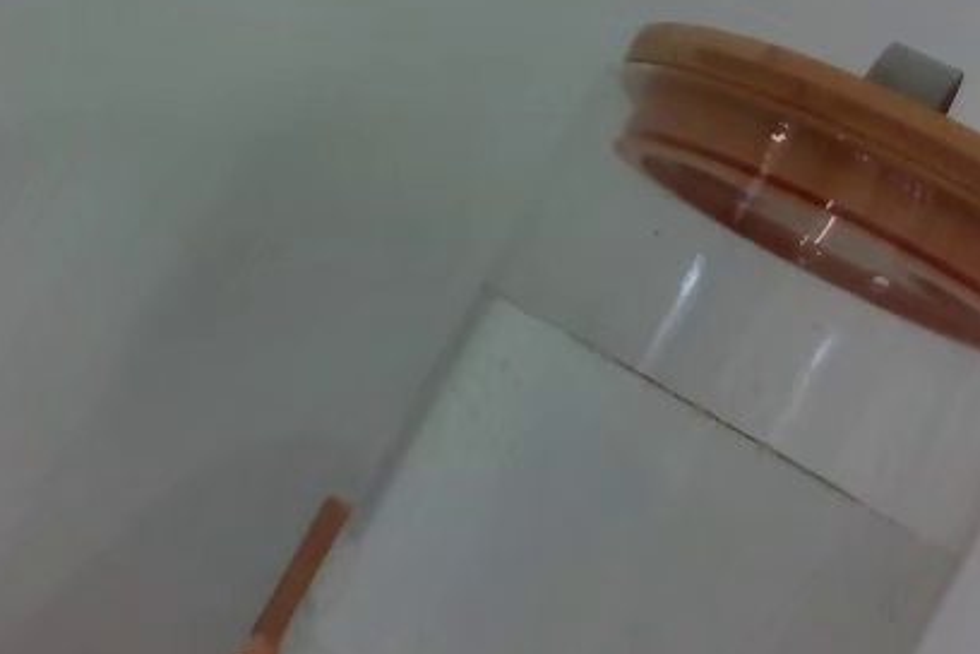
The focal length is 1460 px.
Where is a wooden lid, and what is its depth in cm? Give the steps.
Location: (846, 176)
Edges: (807, 270), (895, 93)
Size in pixels = √((895 - 807)² + (270 - 93)²) = 198 px
Physical size ≈ 4.6 cm
Depth = focal length · physical size / size in pixels = 1460 · 4.6 / 198 = 33.9 cm
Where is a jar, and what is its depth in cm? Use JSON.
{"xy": [721, 424], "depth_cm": 35.5}
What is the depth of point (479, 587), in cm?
36.3
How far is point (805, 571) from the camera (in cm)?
34.9
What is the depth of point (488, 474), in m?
0.369
